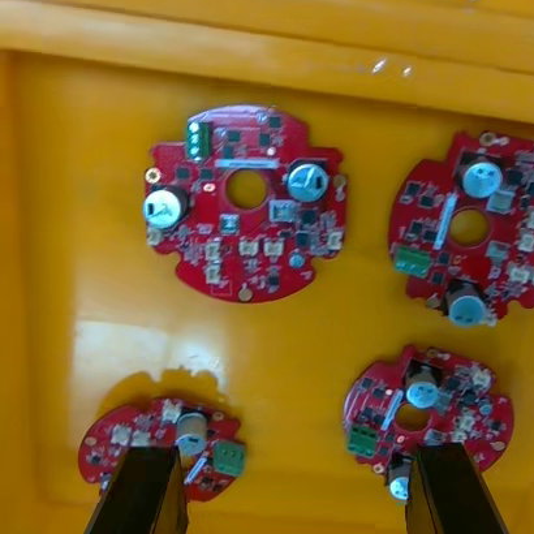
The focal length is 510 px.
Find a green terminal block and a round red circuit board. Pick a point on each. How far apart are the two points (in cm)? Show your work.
Green terminal block: at (224, 456), depth: about 28.4 cm
Round red circuit board: at (463, 401), depth: about 27.2 cm
Gap in the image plane: about 13.4 cm
Depth gap = 28.4 - 27.2 = 1.2 cm
Distance = sqrt(gap in the image plane^2 + depth gap^2) = sqrt(13.4^2 + 1.2^2) = 13.5 cm
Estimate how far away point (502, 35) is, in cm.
15.6
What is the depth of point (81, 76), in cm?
22.2
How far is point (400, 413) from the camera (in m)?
0.284
